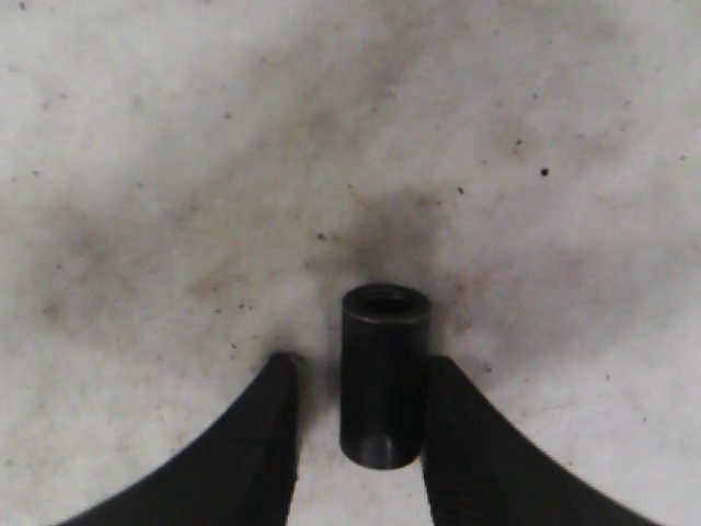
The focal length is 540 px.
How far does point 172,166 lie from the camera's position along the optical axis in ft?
0.326

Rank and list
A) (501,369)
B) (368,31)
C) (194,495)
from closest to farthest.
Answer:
(194,495)
(368,31)
(501,369)

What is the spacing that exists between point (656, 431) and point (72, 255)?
0.460ft

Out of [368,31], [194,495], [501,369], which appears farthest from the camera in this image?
[501,369]

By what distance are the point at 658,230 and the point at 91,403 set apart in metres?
0.125

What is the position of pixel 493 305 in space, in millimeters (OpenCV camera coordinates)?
(31, 14, 118)

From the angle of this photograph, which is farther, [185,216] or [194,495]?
[185,216]

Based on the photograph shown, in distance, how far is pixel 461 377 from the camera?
0.336 feet

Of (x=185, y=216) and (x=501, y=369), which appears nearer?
(x=185, y=216)

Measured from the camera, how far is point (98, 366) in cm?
11.1

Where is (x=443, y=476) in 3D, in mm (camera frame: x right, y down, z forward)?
(16, 41, 95)

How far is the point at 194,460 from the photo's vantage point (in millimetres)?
75

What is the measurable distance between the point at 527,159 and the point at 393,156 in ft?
0.089

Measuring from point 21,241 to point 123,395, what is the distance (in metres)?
0.037

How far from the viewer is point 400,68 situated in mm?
99

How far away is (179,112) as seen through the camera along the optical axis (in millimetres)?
96

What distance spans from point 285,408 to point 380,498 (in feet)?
0.178

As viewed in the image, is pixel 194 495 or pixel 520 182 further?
pixel 520 182

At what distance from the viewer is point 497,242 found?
4.46 inches

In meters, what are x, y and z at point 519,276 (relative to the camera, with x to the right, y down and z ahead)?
(0.036, 0.008, 0.117)

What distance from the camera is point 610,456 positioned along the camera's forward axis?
5.39 inches

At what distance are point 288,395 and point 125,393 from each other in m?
0.040

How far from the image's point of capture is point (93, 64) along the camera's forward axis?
9.2 centimetres
